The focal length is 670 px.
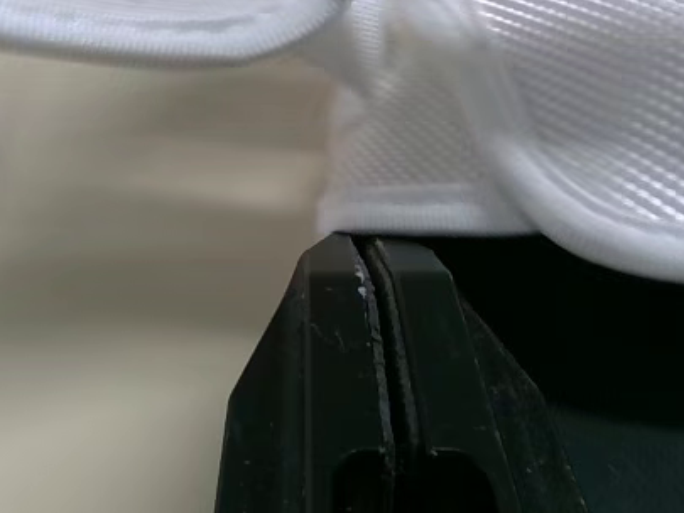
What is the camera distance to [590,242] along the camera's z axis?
0.239 feet

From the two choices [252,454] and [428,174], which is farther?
[428,174]

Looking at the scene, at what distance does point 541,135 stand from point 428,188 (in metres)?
0.015

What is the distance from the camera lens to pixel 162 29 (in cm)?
7.5

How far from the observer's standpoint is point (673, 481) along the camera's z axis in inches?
3.51

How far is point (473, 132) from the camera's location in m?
0.080

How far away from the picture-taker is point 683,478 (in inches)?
3.51

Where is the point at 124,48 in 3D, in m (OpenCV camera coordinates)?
(-0.025, -0.024, 0.073)

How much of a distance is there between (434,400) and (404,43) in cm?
4.7

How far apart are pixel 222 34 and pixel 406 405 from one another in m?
0.049

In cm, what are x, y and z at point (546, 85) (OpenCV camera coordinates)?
(2.4, -2.0, 7.7)

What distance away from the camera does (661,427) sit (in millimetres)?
91

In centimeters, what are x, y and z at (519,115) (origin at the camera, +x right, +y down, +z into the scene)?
(2.0, -1.6, 7.7)

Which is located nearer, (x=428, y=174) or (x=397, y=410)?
(x=397, y=410)

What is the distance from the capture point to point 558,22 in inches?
3.02

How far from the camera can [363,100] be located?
9.1 cm

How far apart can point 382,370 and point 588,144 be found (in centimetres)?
3.4

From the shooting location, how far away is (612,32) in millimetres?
74

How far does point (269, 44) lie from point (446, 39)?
0.023 meters

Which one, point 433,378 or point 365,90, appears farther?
point 365,90

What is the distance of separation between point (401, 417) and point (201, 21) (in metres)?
0.052
